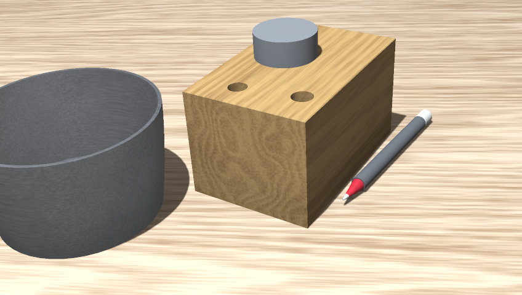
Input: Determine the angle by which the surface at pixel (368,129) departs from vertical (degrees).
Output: Roughly 0 degrees.
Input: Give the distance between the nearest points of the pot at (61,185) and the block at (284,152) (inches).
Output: Roughly 0.5 inches.
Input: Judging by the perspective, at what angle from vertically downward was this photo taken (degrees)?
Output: Roughly 58 degrees.
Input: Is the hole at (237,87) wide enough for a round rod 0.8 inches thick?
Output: No.
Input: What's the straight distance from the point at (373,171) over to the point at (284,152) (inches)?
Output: Roughly 3.1 inches.
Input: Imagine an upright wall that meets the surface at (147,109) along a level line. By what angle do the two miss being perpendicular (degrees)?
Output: Roughly 84 degrees.
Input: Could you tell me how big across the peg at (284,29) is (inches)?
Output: Roughly 1.6 inches.
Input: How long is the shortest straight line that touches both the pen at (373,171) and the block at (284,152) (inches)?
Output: Roughly 0.2 inches.
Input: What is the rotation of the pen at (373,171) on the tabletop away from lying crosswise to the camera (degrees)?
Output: Roughly 54 degrees.
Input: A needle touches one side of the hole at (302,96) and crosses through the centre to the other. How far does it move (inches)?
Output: Roughly 0.5 inches.
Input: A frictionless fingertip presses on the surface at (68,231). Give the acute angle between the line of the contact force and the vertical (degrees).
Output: Roughly 82 degrees.
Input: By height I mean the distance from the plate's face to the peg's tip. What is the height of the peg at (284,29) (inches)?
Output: Roughly 0.7 inches.
